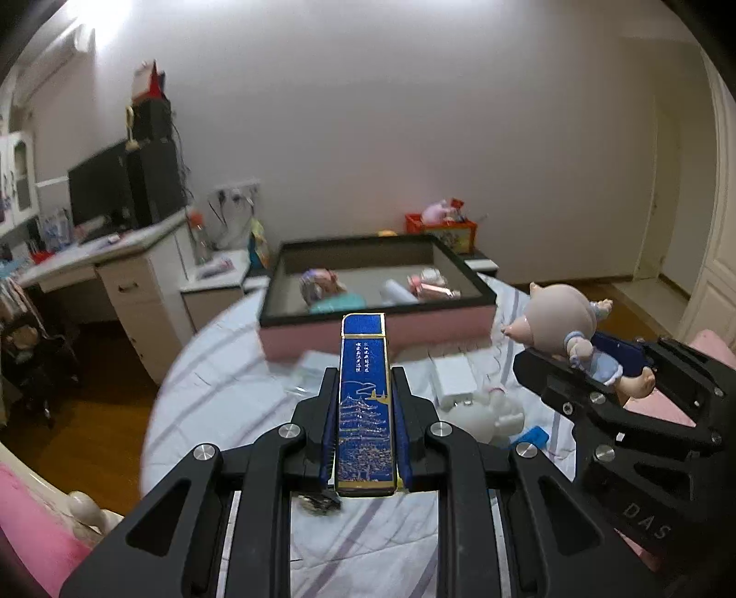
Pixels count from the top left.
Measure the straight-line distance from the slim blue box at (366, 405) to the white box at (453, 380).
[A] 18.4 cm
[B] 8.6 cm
[A] 18.4 cm
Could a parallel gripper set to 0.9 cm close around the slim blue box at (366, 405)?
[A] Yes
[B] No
[B] No
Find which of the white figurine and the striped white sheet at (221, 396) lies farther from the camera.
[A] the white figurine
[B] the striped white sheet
[B] the striped white sheet
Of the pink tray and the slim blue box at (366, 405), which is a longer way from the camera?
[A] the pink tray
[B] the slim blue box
[A] the pink tray
